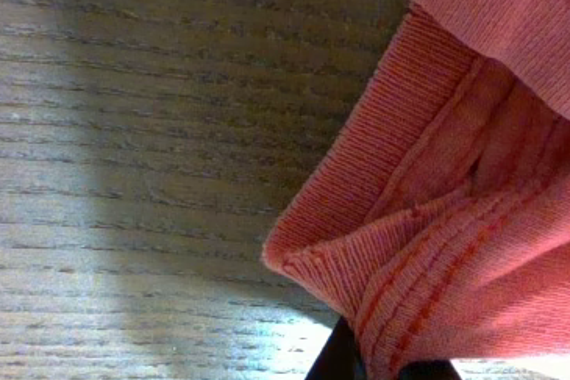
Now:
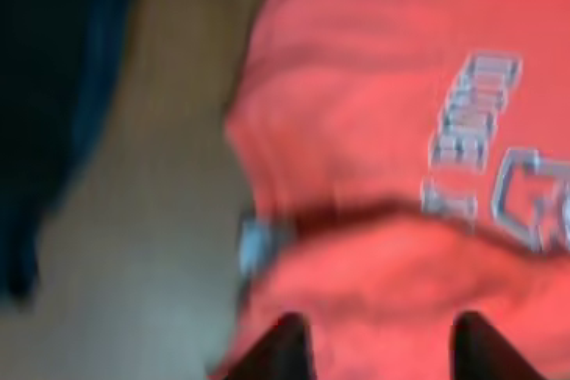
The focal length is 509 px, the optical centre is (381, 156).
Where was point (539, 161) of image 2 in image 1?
out of view
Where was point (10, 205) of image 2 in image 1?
out of view
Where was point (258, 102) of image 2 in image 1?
out of view
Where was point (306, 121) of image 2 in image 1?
out of view
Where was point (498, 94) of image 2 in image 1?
out of view
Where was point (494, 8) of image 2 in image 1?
out of view
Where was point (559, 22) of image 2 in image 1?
out of view
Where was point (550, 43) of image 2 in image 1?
out of view
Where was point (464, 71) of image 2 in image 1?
out of view
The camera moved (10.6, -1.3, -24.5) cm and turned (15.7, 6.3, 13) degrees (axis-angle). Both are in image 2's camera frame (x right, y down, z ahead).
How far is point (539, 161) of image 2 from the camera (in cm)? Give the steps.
Match in image 1: out of view, so can't triangulate
Depth by eye ~ 39.7 cm
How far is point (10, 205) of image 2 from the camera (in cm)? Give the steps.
Match in image 1: out of view, so can't triangulate
Depth by eye ~ 24.4 cm
